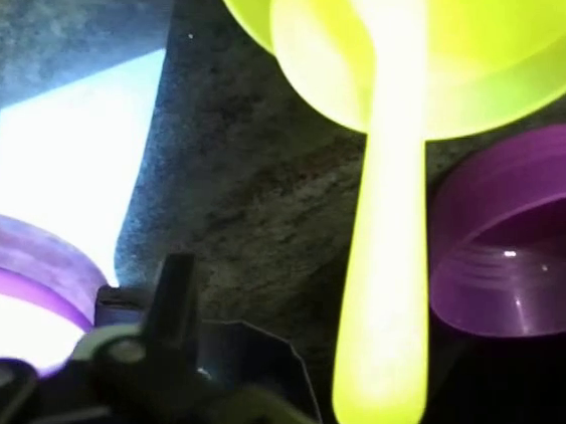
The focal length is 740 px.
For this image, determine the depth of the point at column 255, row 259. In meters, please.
0.385 meters.
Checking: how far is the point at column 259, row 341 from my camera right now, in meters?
0.414 meters.
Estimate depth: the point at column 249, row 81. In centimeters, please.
28.3 centimeters.
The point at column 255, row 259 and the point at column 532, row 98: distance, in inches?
8.9 inches.
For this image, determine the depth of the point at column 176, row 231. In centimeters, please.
35.8 centimeters.
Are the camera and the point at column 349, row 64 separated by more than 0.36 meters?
No.
